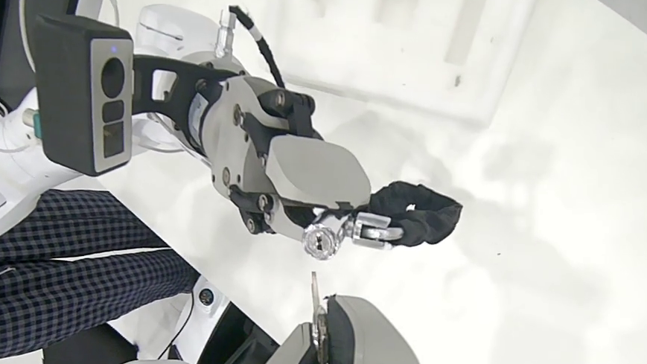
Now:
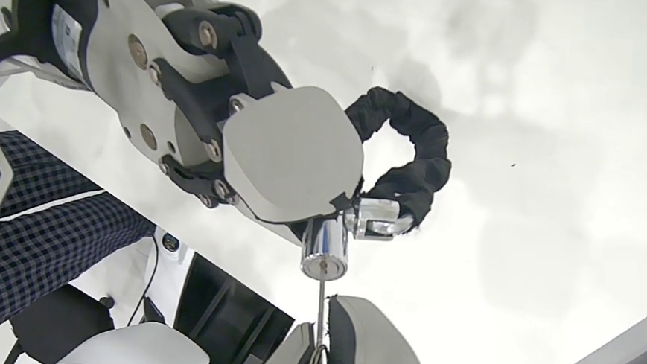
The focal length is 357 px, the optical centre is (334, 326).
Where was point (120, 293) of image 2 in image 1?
[147, 342]
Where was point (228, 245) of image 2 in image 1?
[261, 297]
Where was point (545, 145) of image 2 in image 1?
[524, 240]
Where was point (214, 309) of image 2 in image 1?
[234, 361]
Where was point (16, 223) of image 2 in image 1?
[80, 264]
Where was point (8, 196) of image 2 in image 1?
[80, 240]
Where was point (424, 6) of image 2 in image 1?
[433, 135]
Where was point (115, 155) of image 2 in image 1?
[183, 218]
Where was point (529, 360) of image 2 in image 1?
out of view
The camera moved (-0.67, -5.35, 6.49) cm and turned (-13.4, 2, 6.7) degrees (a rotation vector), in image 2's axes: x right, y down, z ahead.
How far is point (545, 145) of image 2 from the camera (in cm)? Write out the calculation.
Same point in image 1: (524, 240)
Lens distortion: too large to triangulate
Depth ~ 34.0 cm
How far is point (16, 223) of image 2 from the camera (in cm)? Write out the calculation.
Same point in image 1: (80, 264)
Lens distortion: too large to triangulate
Depth ~ 71.2 cm
